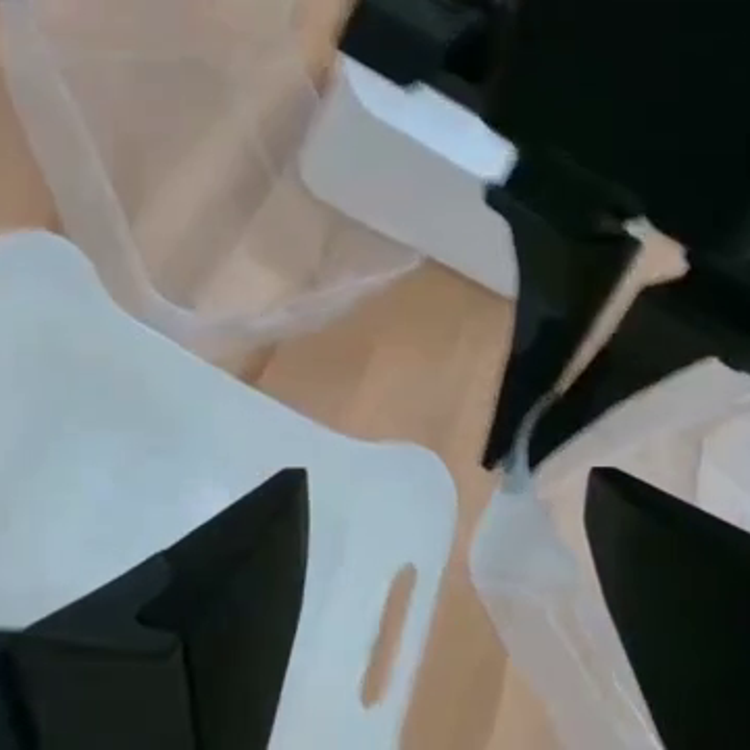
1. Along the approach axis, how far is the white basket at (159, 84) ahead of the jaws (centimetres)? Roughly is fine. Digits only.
31
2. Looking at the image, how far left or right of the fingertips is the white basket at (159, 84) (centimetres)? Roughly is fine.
13 left
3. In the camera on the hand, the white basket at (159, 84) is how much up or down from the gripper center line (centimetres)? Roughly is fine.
8 up
